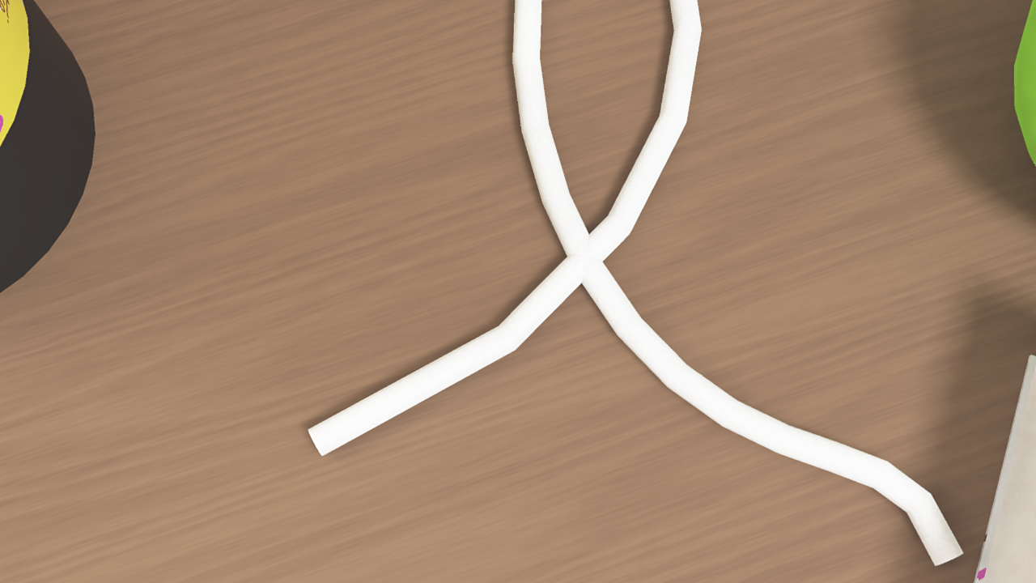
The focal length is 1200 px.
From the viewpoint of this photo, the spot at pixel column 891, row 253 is 0.272 m away.
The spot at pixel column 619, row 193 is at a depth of 0.272 m.
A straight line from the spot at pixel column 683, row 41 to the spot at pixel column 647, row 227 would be 0.045 m long.
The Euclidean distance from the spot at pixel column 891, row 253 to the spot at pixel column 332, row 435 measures 0.132 m.
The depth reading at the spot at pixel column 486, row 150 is 0.280 m.
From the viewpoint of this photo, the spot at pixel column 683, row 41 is 0.281 m away.
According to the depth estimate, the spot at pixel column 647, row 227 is 0.274 m from the camera.
